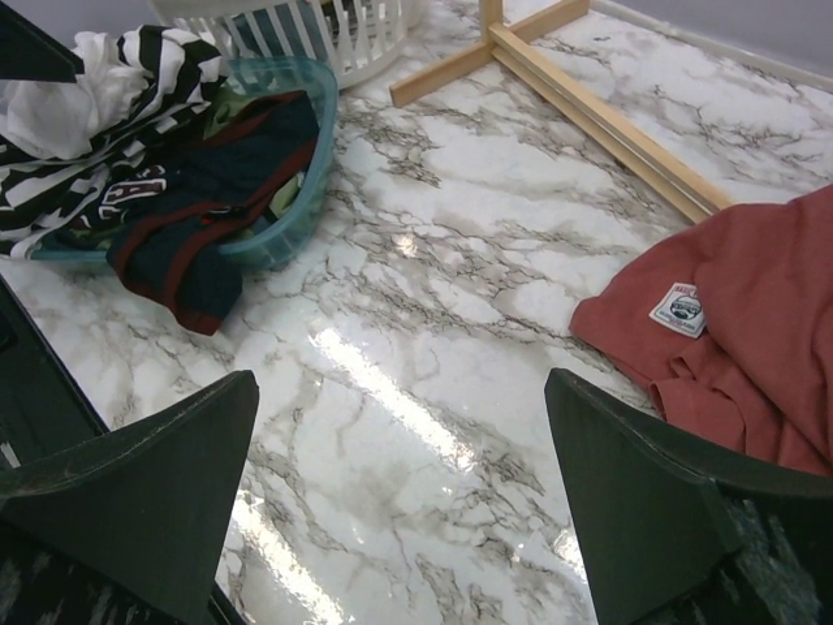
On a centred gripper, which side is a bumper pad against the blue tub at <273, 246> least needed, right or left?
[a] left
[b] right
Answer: b
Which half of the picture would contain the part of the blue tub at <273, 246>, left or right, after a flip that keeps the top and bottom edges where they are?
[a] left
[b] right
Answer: b
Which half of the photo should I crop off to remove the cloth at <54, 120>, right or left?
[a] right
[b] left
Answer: b
